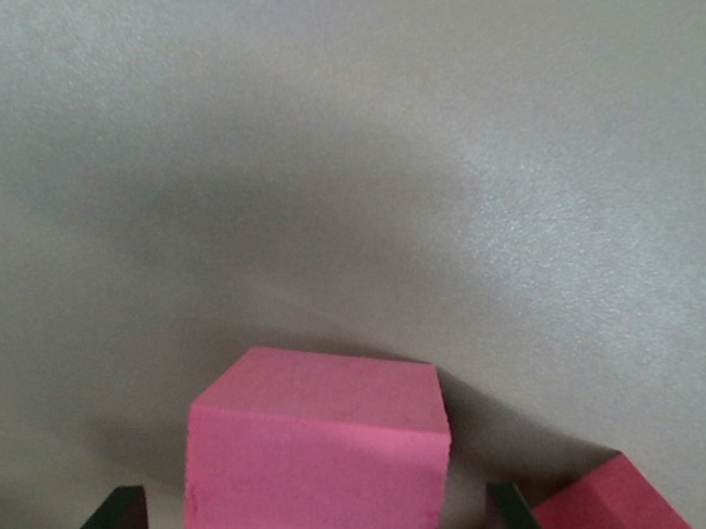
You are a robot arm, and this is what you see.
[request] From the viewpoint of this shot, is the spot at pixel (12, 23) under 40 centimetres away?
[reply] Yes
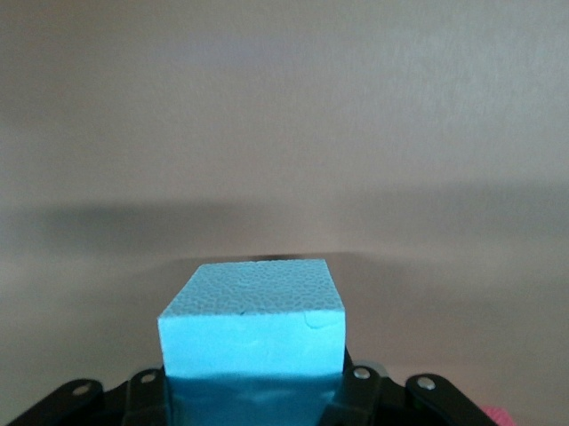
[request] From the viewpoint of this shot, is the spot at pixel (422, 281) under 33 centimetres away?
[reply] Yes
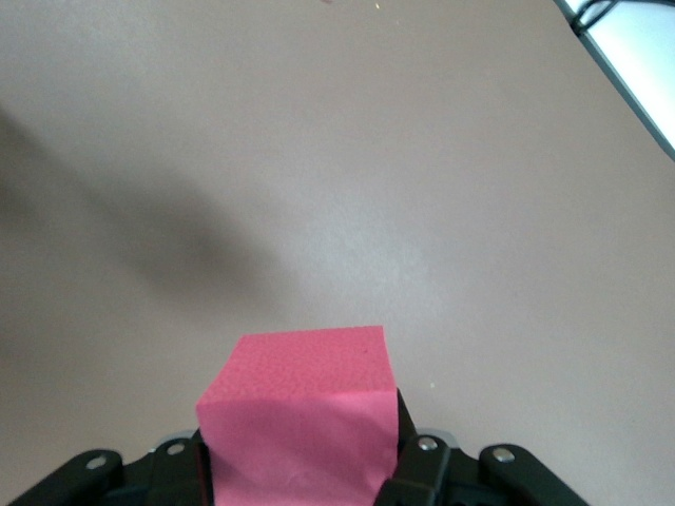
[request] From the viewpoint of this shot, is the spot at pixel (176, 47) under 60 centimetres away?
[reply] Yes
